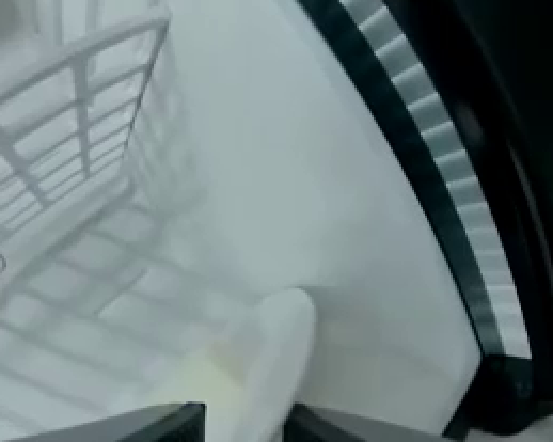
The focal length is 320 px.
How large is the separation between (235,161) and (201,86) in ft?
0.11

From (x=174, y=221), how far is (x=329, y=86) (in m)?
0.18

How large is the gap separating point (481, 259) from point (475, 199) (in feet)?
0.08

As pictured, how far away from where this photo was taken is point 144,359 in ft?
0.77

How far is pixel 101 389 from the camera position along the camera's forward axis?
21.3 cm

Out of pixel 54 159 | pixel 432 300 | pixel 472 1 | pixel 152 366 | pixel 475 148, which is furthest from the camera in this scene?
pixel 152 366

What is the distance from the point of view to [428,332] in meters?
0.12

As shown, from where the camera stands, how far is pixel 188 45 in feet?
0.36

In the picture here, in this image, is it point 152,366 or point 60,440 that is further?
point 152,366

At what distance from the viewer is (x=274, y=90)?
0.10 meters

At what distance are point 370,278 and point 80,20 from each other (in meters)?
0.20

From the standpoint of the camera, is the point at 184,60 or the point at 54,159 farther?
the point at 54,159

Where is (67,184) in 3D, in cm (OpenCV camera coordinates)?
(-14.4, -2.8, 19.6)

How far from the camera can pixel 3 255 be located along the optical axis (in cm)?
19.3

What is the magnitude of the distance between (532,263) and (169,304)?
0.25 meters

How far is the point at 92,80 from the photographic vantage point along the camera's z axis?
112 mm

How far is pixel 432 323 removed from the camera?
0.11 m

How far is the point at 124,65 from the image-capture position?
0.12 metres

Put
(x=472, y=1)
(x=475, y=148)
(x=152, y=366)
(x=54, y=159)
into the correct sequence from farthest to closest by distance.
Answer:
(x=152, y=366), (x=54, y=159), (x=475, y=148), (x=472, y=1)

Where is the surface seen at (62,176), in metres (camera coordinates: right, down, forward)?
(-0.131, -0.030, 0.174)

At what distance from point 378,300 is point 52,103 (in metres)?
0.15

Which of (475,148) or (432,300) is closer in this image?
(475,148)

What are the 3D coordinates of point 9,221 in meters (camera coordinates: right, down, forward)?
(-0.166, -0.003, 0.164)
